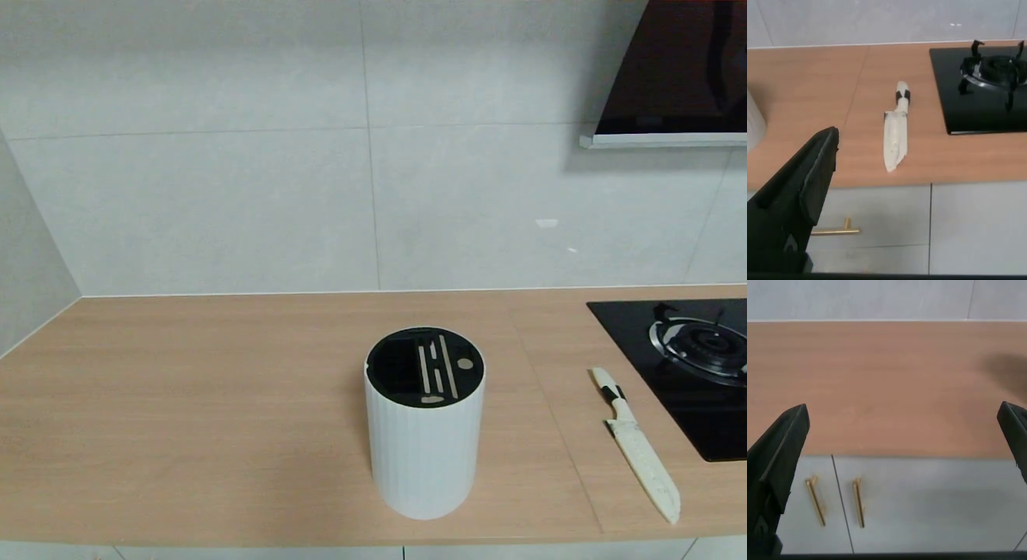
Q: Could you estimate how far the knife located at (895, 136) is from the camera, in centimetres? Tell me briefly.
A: Around 43.5 centimeters.
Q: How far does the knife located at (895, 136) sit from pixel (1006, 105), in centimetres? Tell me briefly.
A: 23.8 centimeters
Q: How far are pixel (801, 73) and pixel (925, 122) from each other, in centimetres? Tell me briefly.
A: Roughly 35.8 centimeters.
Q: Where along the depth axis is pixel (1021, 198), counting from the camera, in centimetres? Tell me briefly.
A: About 43.1 centimeters from the camera.
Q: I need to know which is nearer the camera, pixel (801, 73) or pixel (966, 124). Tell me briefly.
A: Pixel (966, 124) sits closer.
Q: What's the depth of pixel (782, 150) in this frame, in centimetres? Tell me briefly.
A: I'd estimate 44.9 centimeters.
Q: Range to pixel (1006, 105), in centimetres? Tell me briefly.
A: It's roughly 48.6 centimeters from the lens.
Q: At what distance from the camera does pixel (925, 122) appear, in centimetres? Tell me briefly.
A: The camera is 47.1 centimeters from pixel (925, 122).
